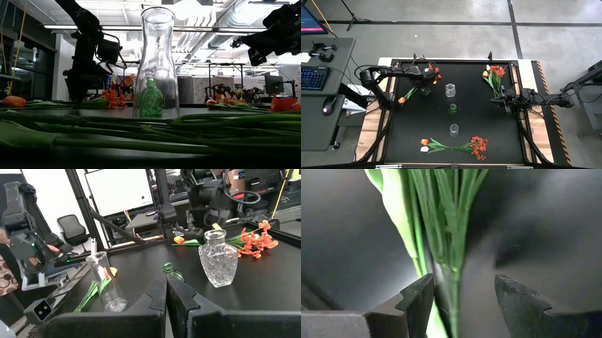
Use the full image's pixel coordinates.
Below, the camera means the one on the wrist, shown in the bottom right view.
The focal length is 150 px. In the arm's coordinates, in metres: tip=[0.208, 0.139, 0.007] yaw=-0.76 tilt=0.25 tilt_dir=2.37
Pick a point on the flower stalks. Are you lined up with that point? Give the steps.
Flower stalks: pixel (447, 225)
Going straight down, the gripper lands at: (470, 269)
Error right in the image ≈ -0.017 m
Error up in the image ≈ 0.038 m
Image right, in the arm's axes = (cos(yaw), sin(yaw)) = (cos(-0.76), sin(-0.76)) = (0.725, -0.689)
Image up, in the arm's axes = (-sin(yaw), cos(yaw)) = (0.689, 0.725)
Move = error right × image right + error up × image up = -0.017 × (0.725, -0.689) + 0.038 × (0.689, 0.725) = (0.014, 0.039) m
New position = tip + move = (0.208, 0.139) + (0.014, 0.039) = (0.222, 0.178) m
Length of the move = √(0.014² + 0.039²) = 0.041 m
Lined up (within 0.02 m)? 0.041 ≥ 0.02, so no
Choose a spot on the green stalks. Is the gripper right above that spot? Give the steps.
Green stalks: pixel (447, 239)
Going straight down, the gripper lands at: (470, 269)
Error right in the image ≈ -0.018 m
Error up in the image ≈ 0.027 m
Image right, in the arm's axes = (cos(yaw), sin(yaw)) = (cos(-0.76), sin(-0.76)) = (0.725, -0.689)
Image up, in the arm's axes = (-sin(yaw), cos(yaw)) = (0.689, 0.725)
Move = error right × image right + error up × image up = -0.018 × (0.725, -0.689) + 0.027 × (0.689, 0.725) = (0.006, 0.032) m
New position = tip + move = (0.208, 0.139) + (0.006, 0.032) = (0.214, 0.171) m
Length of the move = √(0.006² + 0.032²) = 0.033 m
Lined up (within 0.02 m)? 0.033 ≥ 0.02, so no
